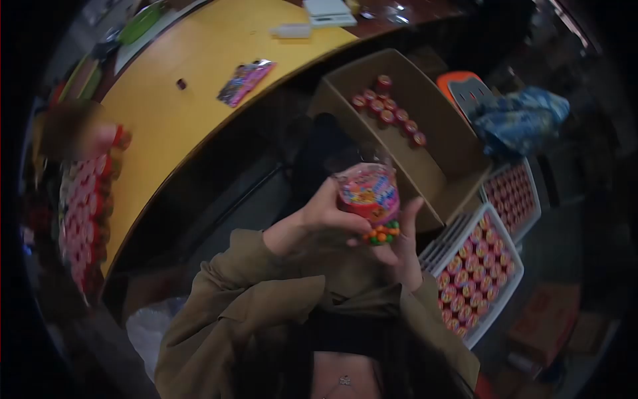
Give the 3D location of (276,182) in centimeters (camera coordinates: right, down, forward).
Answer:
(-27.1, -7.7, 96.1)

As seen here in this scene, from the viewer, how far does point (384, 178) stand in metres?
0.198

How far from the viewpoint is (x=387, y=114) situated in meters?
0.835

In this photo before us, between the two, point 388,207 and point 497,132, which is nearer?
point 388,207

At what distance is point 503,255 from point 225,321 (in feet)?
2.853

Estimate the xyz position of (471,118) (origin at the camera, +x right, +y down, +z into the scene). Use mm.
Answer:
(596, -345, 677)

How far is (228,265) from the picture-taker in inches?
11.55

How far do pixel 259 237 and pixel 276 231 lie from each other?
1.41 inches

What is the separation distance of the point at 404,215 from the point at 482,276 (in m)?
0.609

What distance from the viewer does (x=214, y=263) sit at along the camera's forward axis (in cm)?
30.4

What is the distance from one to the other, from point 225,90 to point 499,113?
2.728 feet

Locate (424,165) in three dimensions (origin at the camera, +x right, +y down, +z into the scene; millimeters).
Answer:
(432, -158, 888)

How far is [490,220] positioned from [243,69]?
2.973ft

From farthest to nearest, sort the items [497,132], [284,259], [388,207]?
[497,132]
[284,259]
[388,207]

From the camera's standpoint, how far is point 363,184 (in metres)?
0.195

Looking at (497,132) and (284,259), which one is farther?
(497,132)

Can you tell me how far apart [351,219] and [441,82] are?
87.0 centimetres

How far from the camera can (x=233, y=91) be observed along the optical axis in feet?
1.302

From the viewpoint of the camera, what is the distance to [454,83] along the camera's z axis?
0.707 meters

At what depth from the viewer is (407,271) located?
0.972ft

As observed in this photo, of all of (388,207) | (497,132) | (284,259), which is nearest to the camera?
(388,207)

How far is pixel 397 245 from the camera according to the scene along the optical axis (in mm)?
283
